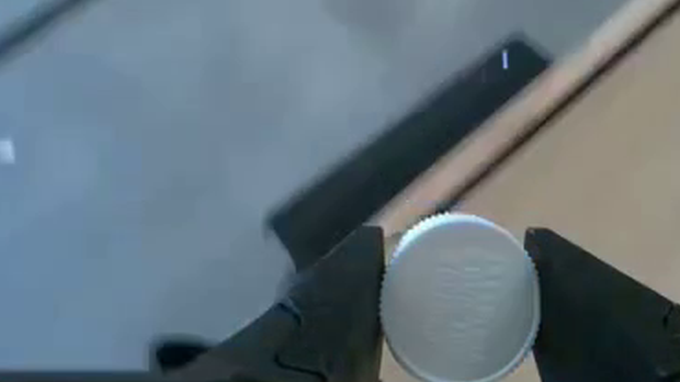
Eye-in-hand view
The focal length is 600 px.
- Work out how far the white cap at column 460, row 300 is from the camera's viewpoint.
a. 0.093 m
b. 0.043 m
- a. 0.093 m
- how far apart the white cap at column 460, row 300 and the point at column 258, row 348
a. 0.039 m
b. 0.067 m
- a. 0.039 m
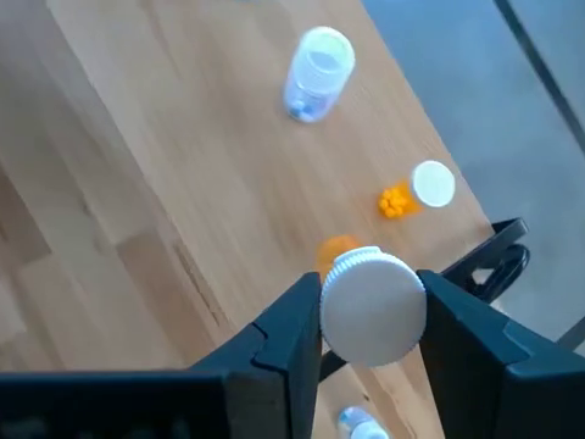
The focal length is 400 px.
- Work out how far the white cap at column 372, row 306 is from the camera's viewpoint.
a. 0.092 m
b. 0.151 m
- a. 0.092 m
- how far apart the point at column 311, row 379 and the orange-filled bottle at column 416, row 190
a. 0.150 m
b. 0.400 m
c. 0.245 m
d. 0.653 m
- a. 0.150 m
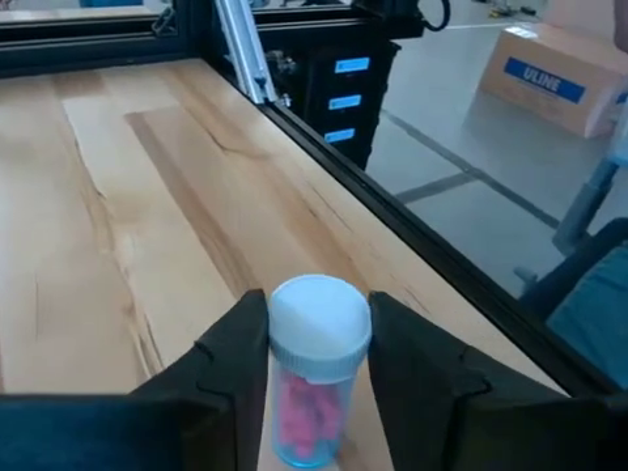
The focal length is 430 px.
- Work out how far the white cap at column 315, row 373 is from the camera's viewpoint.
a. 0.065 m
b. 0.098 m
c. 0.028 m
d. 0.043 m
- b. 0.098 m
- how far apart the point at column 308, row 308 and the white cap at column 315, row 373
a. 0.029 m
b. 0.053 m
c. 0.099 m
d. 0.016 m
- d. 0.016 m
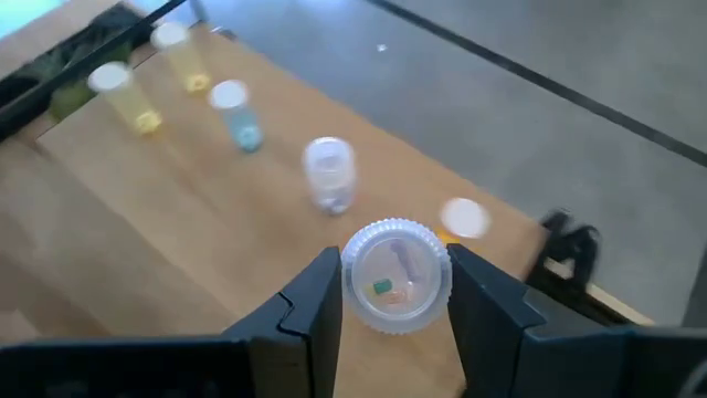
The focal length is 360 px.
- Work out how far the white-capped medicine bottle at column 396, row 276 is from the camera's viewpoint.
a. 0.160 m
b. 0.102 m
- b. 0.102 m
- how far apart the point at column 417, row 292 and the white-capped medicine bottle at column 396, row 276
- 0.007 m
